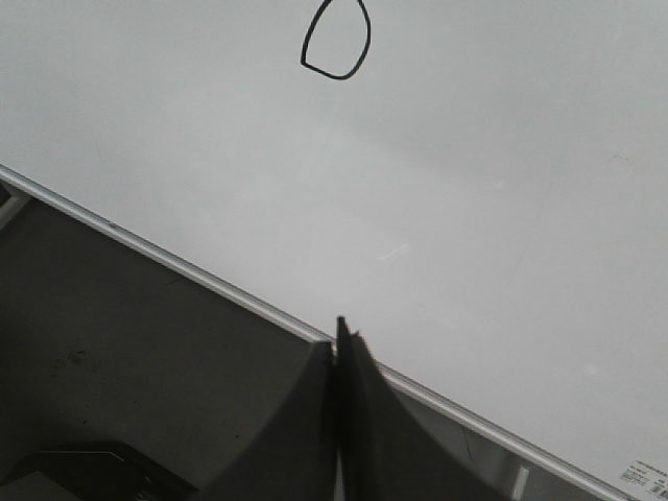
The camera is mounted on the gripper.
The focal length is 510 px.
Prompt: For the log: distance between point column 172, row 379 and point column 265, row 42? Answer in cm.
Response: Roughly 95.9 centimetres

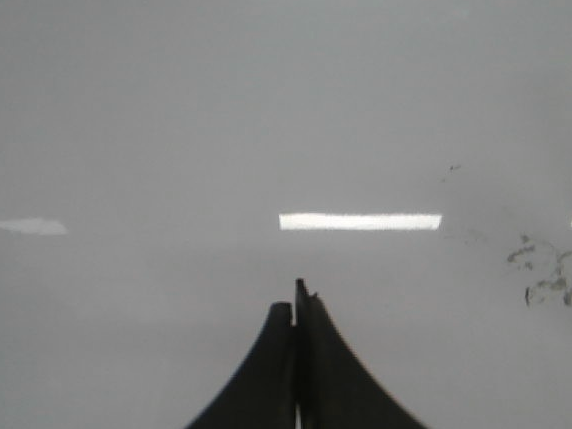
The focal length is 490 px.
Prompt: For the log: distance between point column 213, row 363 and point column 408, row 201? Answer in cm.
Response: Roughly 21.0 centimetres

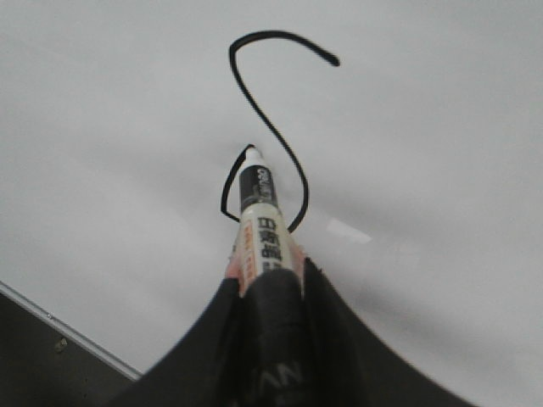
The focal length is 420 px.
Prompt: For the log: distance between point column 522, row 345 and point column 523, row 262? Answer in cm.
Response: Roughly 4.3 centimetres

